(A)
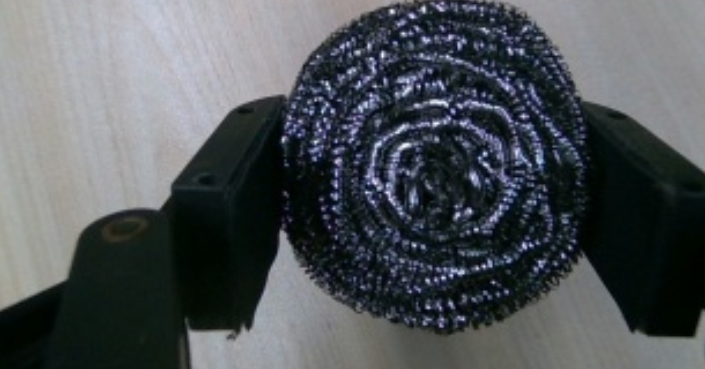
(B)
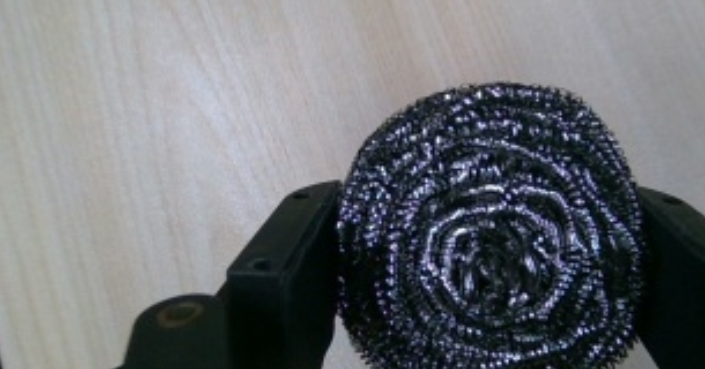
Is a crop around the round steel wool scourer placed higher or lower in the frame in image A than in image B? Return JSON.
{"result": "higher"}

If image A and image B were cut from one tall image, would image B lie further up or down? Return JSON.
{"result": "up"}

